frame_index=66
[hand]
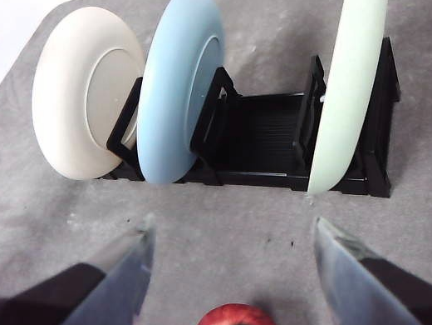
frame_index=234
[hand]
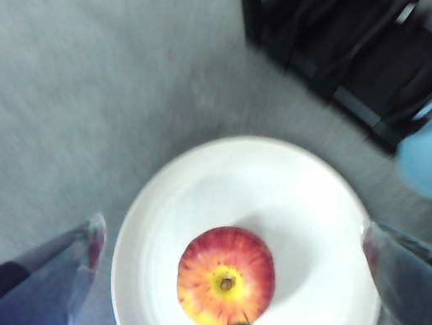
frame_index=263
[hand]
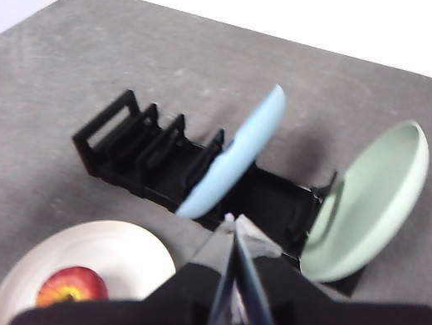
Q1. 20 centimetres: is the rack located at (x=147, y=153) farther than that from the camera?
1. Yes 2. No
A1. 1

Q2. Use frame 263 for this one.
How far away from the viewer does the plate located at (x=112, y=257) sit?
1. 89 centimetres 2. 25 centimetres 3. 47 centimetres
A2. 3

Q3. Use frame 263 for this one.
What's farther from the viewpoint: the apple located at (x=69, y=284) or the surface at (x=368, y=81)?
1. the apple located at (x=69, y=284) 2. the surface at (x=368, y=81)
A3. 2

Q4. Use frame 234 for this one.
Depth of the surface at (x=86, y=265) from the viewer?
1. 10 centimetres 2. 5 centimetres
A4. 1

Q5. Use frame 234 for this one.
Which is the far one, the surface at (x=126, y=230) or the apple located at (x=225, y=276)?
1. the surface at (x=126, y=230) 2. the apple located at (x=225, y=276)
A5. 1

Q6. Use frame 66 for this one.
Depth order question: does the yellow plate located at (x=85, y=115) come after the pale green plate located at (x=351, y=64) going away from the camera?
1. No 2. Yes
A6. 2

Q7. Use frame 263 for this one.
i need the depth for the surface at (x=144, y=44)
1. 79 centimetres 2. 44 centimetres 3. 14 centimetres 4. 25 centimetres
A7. 1

